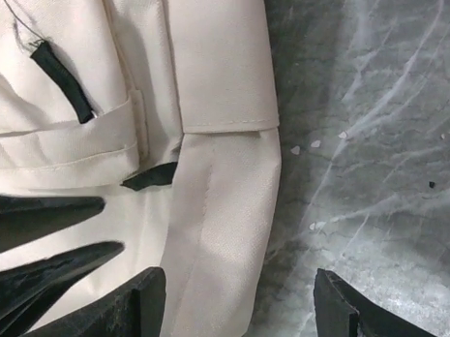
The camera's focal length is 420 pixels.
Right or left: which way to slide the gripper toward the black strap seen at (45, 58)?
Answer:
Left
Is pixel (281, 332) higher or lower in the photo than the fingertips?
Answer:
Lower
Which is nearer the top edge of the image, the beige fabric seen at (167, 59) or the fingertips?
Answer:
The beige fabric seen at (167, 59)
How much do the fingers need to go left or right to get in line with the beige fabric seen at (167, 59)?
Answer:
1.3in left
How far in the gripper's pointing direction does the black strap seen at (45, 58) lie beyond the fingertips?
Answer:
4.5in
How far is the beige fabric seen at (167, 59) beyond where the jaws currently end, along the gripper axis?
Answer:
3.7in
